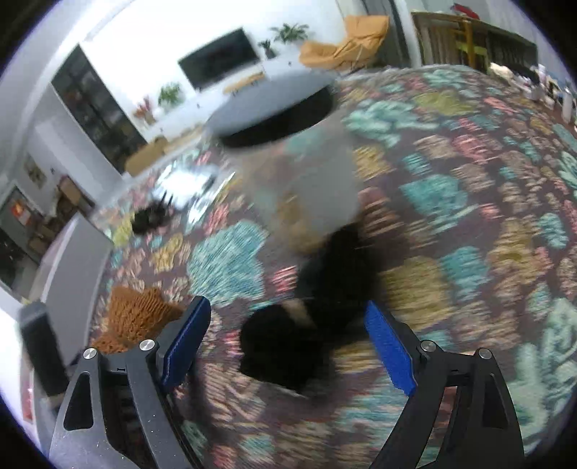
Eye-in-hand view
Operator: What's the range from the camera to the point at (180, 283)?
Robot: ~21.9 centimeters.
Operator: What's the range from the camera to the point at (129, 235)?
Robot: ~33.8 centimeters.
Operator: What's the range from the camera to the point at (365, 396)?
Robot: ~10.5 centimeters.
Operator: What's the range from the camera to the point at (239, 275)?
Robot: ~19.5 centimeters.
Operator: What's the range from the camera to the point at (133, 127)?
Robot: ~222.0 centimeters.
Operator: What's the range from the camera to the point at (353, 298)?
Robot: ~13.5 centimeters.
